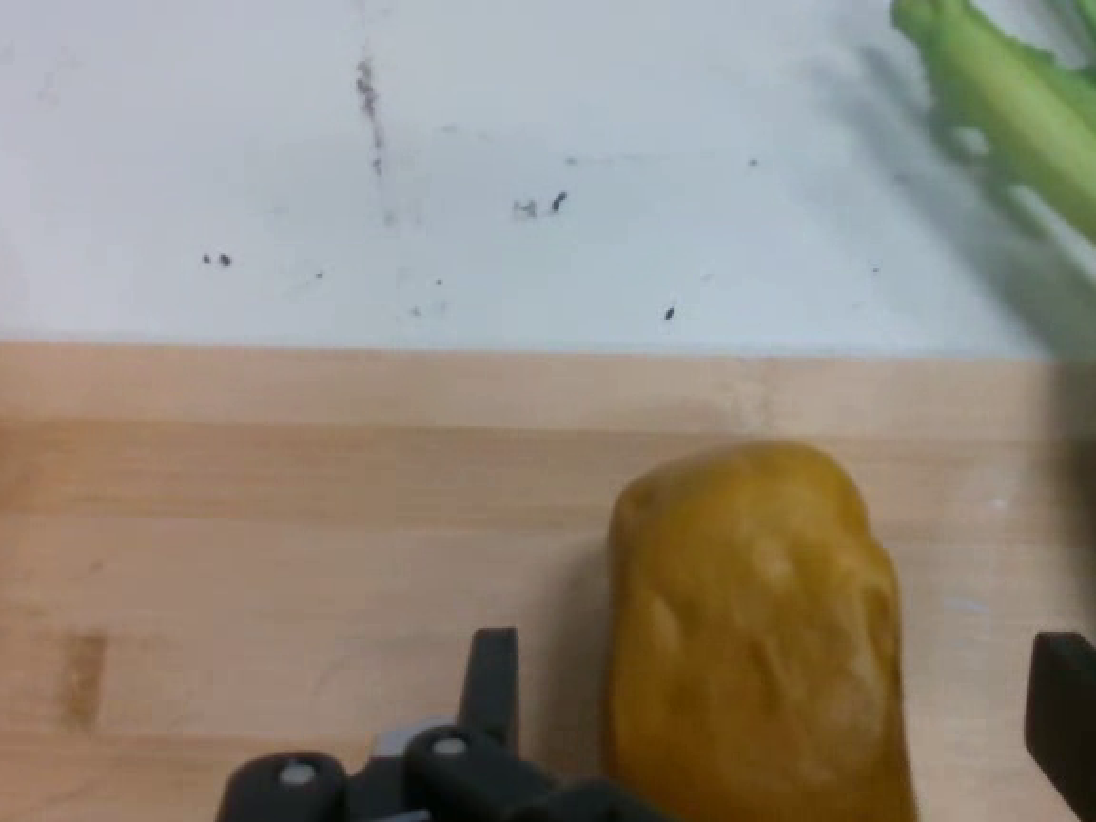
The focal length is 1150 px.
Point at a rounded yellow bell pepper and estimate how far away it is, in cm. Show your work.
Pixel: (754, 708)
Endpoints: (611, 649), (898, 639)
Size in the image = √((898 − 611)² + (649 − 639)²) = 287 px
Physical size ≈ 5.2 cm
Distance from the camera = focal length × physical size ÷ size in the image = 1150 × 5.2 ÷ 287 = 20.8 cm
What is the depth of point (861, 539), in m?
0.217
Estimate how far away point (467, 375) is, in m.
0.284
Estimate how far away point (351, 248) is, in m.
0.307
